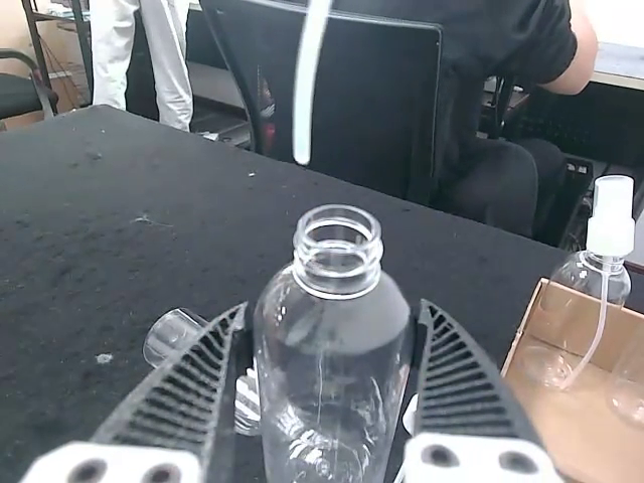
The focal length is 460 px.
Say which is nearer to the lens: the surface at <18, 228> or the surface at <269, 321>. Answer in a sentence.
In this photo, of the surface at <18, 228> and the surface at <269, 321>, the one closer to the camera is the surface at <269, 321>.

How far is it from the surface at <269, 321> over to the surface at <613, 454>? Answer in a sentence.
Taking depth into account, the surface at <269, 321> and the surface at <613, 454> are 24.9 cm apart.

Q: distance between the surface at <352, 365> and the surface at <306, 412>? Answer in a sentence.
As the crow flies, the surface at <352, 365> to the surface at <306, 412> is 2.1 cm.

Of the surface at <356, 25> and the surface at <306, 412>, is the latter farther from the camera?
No

